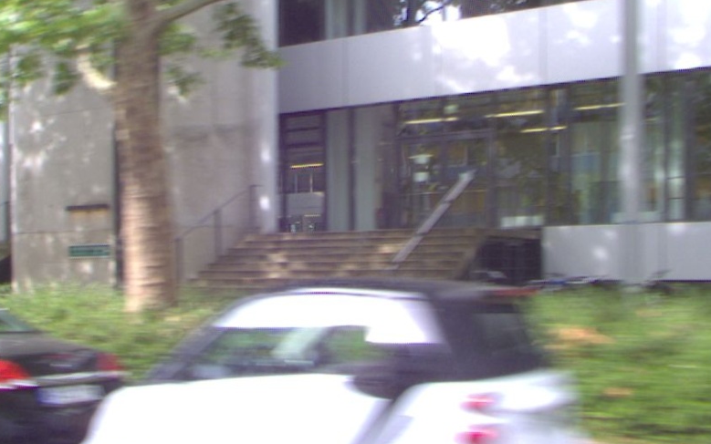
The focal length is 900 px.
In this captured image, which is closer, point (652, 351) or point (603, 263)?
point (652, 351)

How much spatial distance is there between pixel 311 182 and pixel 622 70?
928 centimetres

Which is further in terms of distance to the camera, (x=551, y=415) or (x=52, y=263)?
(x=52, y=263)

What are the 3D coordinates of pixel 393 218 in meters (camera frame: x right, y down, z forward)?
(0.92, -0.09, 22.54)

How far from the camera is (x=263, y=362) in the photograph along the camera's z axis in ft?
16.5

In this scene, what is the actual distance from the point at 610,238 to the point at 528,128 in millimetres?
13607

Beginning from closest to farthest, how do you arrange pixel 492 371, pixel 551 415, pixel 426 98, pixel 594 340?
pixel 492 371 → pixel 551 415 → pixel 594 340 → pixel 426 98

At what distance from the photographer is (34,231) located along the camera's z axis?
21.2 meters

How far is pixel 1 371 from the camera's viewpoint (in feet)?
17.9

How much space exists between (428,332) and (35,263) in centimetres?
1879

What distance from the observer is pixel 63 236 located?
2077cm

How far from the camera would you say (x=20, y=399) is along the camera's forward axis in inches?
224

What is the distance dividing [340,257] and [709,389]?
34.7 feet

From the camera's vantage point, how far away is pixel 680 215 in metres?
20.4

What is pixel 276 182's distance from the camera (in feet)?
63.9

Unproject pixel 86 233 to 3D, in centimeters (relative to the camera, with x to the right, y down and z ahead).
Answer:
(-628, 26, 2050)

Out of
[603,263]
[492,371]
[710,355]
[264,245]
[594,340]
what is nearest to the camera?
[492,371]

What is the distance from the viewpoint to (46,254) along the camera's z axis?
21.0 metres

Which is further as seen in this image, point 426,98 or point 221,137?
point 426,98

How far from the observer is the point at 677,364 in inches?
300

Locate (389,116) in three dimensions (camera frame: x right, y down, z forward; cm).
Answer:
(90, -283, 2531)

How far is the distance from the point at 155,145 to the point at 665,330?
5.71m

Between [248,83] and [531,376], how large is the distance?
1634 centimetres
